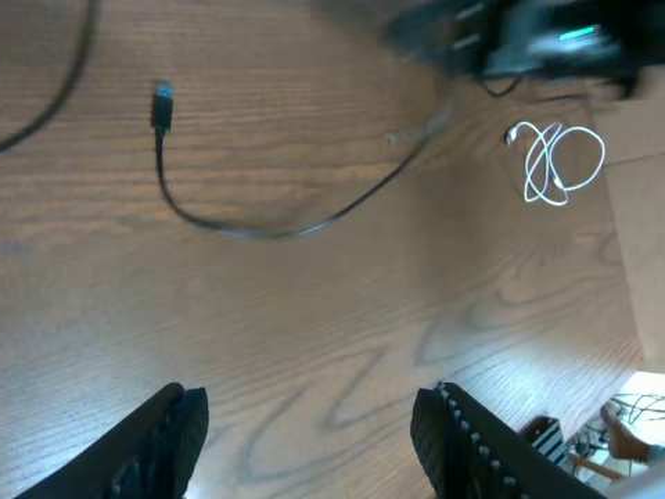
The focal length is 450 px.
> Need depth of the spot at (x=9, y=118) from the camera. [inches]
12.1
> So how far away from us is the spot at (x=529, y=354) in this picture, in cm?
65.9
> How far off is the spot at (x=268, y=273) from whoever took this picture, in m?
0.420
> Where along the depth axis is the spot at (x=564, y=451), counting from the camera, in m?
0.674
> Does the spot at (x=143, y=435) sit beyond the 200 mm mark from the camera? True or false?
False.
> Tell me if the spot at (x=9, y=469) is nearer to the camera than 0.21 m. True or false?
False.
